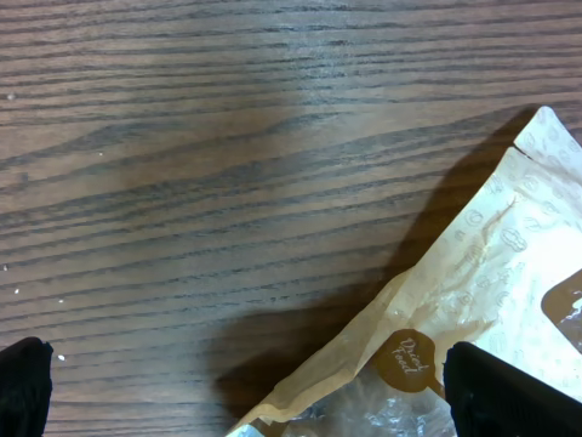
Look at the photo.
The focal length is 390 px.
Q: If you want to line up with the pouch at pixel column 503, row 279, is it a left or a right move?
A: Right
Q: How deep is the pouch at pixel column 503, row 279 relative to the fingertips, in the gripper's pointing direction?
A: Around 1.7 inches
